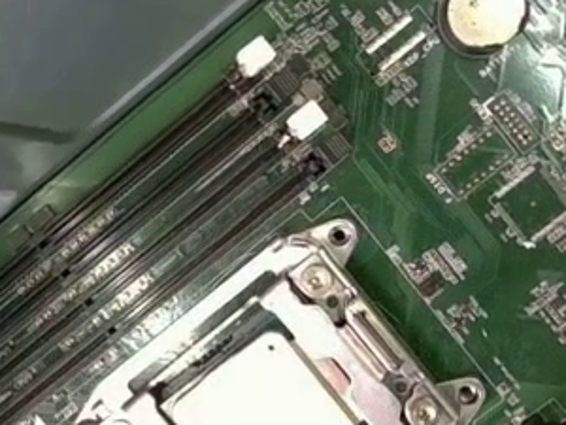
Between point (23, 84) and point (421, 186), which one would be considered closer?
point (23, 84)

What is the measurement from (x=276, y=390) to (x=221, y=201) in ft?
0.17

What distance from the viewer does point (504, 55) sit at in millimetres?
201

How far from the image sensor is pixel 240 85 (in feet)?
0.65

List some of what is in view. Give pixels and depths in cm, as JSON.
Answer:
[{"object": "cpu", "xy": [261, 410], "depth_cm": 20.1}]

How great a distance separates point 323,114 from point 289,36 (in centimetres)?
2.3

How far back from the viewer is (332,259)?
202 mm

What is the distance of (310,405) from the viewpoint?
0.20 metres

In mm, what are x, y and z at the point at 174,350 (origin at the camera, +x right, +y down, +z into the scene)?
(-30, 39, 208)

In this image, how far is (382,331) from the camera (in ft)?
0.66

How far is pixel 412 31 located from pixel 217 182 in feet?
0.22

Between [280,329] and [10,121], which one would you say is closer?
[10,121]

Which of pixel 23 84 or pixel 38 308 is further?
pixel 38 308

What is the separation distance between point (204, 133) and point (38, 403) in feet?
0.30

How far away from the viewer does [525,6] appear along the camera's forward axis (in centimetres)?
19.9

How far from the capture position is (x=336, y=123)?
20.3cm

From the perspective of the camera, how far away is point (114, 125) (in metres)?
0.21

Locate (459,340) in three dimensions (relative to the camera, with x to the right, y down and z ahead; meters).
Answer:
(0.048, 0.035, 0.205)
